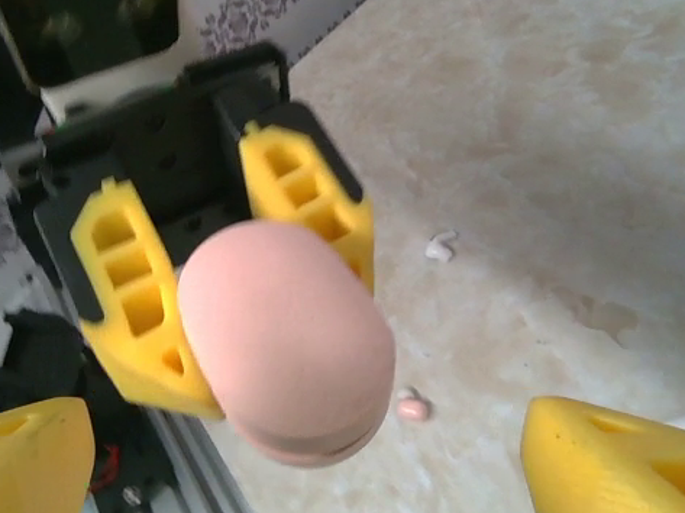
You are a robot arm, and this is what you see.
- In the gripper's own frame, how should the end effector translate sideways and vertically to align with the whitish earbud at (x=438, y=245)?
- 113 mm to the right, then 162 mm down
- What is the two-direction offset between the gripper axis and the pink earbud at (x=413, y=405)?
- 78 mm to the right, then 230 mm down
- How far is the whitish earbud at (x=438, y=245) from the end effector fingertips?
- Approx. 401 mm
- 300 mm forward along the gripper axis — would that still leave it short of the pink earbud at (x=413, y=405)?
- No
